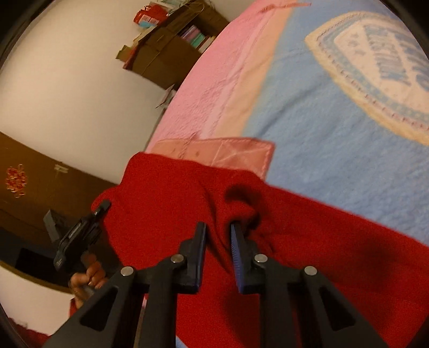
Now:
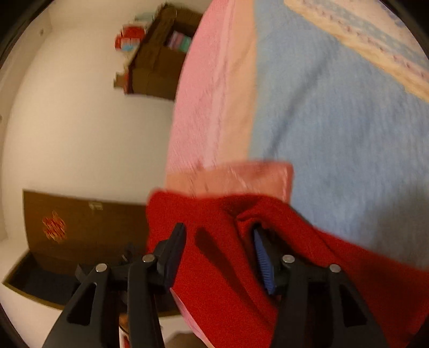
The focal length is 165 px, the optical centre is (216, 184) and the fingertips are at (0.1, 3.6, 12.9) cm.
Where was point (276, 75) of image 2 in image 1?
[278, 87]
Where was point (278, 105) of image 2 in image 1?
[273, 106]
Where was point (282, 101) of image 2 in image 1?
[277, 104]
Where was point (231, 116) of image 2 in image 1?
[234, 106]
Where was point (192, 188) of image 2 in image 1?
[182, 154]
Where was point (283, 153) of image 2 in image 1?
[269, 136]
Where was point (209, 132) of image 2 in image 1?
[211, 113]
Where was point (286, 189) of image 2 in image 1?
[268, 158]
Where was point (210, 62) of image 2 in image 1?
[228, 64]
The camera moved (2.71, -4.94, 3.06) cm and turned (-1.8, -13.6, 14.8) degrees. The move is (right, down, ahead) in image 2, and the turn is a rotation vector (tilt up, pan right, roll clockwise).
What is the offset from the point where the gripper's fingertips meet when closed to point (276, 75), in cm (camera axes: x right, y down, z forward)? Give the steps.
Same point in image 1: (278, 87)
Lens distortion: too large to triangulate
Depth by eye ≈ 11.5 cm
Right of the camera ≈ 5.3 cm
Down from the camera ≈ -9.6 cm
Offset = (right, down, depth) - fingertips = (5.3, -9.6, 11.5) - (0.1, 3.6, 12.9) = (5.2, -13.2, -1.4) cm
Would closing now pinch that exact spot? no
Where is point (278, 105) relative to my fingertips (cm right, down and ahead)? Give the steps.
Same point in image 1: (273, 106)
Lens distortion: too large to triangulate
Depth by eye ≈ 11.5 cm
Right of the camera ≈ 5.0 cm
Down from the camera ≈ -6.3 cm
Offset = (right, down, depth) - fingertips = (5.0, -6.3, 11.5) - (0.1, 3.6, 12.9) = (4.9, -9.9, -1.4) cm
Would closing now pinch that exact spot? no
